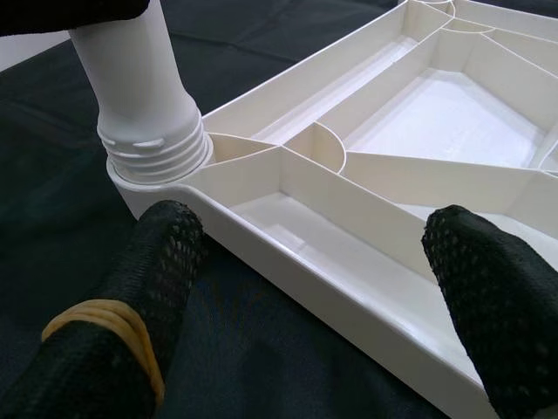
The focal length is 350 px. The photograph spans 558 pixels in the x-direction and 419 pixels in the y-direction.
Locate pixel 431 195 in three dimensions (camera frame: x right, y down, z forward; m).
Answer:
(0.086, -0.005, 0.198)

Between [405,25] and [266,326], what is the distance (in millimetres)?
345

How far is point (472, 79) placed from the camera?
31.4 centimetres

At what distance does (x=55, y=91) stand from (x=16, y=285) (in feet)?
0.668

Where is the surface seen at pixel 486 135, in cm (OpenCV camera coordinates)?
(15.5, -5.2, 26.3)

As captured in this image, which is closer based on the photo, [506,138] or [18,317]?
[18,317]

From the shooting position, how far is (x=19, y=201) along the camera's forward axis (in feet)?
0.704

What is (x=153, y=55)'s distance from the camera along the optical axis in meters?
0.139

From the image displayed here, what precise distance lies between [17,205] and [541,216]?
304mm

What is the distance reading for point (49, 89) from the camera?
1.016ft

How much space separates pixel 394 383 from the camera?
0.147 meters

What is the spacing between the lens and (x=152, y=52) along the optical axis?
0.138 meters

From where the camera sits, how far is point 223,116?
22.3 centimetres

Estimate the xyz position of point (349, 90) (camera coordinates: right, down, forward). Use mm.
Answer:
(60, -99, 302)

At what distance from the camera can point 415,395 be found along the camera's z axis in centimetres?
14.3

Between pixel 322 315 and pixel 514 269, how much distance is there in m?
0.106

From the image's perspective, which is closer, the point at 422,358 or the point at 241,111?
the point at 422,358

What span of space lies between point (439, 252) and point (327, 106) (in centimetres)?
21.5

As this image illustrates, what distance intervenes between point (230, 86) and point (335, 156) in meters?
0.155

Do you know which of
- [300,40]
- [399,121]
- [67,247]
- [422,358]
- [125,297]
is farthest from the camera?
[300,40]

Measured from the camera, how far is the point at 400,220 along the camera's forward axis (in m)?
0.175

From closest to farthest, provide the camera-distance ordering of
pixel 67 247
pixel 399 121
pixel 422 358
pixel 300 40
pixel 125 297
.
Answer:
pixel 125 297 → pixel 422 358 → pixel 67 247 → pixel 399 121 → pixel 300 40

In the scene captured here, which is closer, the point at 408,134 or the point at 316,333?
the point at 316,333
